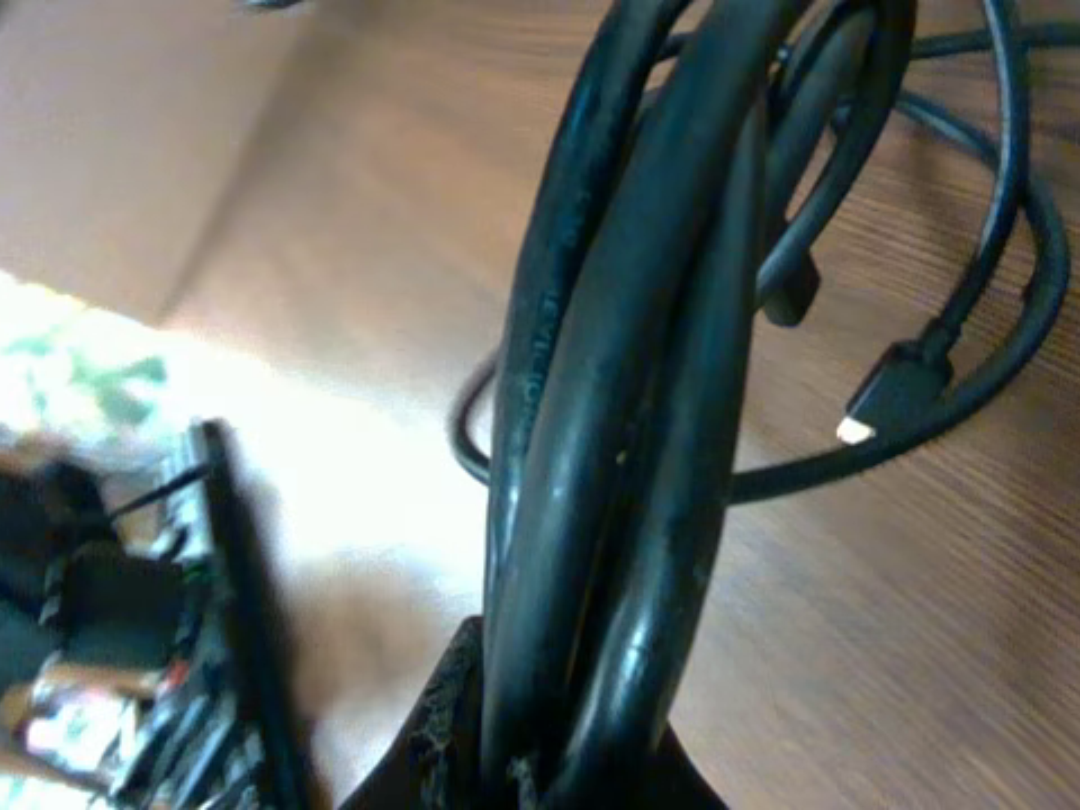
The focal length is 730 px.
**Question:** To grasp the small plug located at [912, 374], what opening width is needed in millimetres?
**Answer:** 14 millimeters.

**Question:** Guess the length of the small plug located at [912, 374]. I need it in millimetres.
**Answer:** 27 millimeters.

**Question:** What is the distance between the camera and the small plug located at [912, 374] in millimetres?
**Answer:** 170 millimeters.

